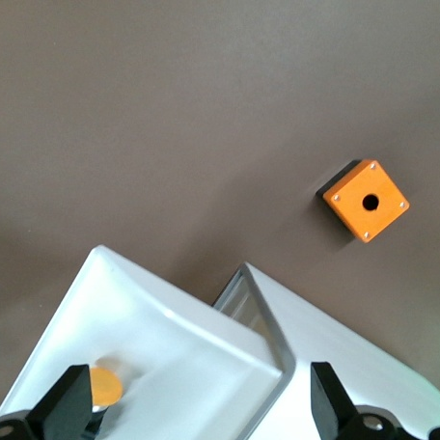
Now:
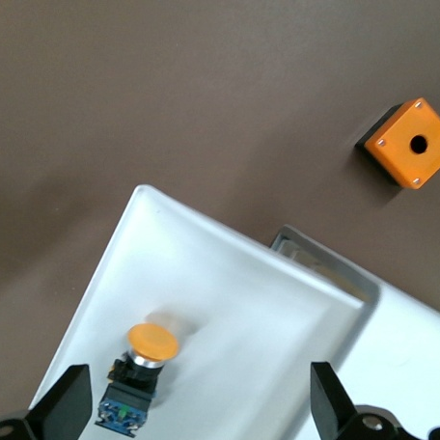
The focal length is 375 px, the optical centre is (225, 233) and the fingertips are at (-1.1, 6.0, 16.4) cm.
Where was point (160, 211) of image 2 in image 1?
[114, 270]
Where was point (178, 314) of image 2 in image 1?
[127, 359]
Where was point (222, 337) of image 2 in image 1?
[164, 381]
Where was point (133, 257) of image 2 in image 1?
[87, 308]
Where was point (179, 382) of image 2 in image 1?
[124, 418]
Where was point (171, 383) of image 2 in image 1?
[116, 419]
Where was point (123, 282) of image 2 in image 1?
[76, 330]
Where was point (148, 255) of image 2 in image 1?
[100, 307]
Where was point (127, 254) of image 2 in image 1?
[81, 306]
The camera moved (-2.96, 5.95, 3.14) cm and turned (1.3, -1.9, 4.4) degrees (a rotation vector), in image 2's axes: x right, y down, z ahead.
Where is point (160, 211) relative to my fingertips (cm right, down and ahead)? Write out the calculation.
In image 1: (114, 270)
Lens distortion: small
Without the rotation = (114, 270) rotated by (-1.3, 1.9, -4.4) degrees = (131, 286)
Parallax in y = 286 - 211 = 75 px
Pixels from centre = 286 - 233 = 53 px
Depth = (focal length * move down - pixels from centre * move ahead) / parallax = (375 * 5.95 - 53 * 3.14) / 75 = (2231.25 - 166.42) / 75 = 2064.83 / 75 = 27.5 cm
Right of the camera = (x - centre x) * depth / focal length = (160 - 225) * 27.5 / 375 = -4.8 cm
Down from the camera = (y - centre y) * depth / focal length = (211 - 233) * 27.5 / 375 = -1.6 cm
From the fingertips = (right, down, depth) - fingertips = (-4.8, -1.6, 27.5) - (-1.1, 6.0, 16.4) = (-3.7, -7.6, 11.1) cm
Between the fingers? no
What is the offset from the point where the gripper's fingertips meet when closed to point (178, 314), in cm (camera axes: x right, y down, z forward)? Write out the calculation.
In image 1: (127, 359)
Lens distortion: small
Without the rotation = (127, 359) rotated by (-1.3, 1.9, -4.4) degrees = (150, 374)
Parallax in y = 374 - 314 = 60 px
Pixels from centre = 374 - 233 = 141 px
Depth = (focal length * move down - pixels from centre * move ahead) / parallax = (375 * 5.95 - 141 * 3.14) / 60 = (2231.25 - 442.74) / 60 = 1788.51 / 60 = 29.8 cm
Right of the camera = (x - centre x) * depth / focal length = (178 - 225) * 29.8 / 375 = -3.7 cm
Down from the camera = (y - centre y) * depth / focal length = (314 - 233) * 29.8 / 375 = 6.4 cm
From the fingertips = (right, down, depth) - fingertips = (-3.7, 6.4, 29.8) - (-1.1, 6.0, 16.4) = (-2.6, 0.4, 13.4) cm
Between the fingers? no
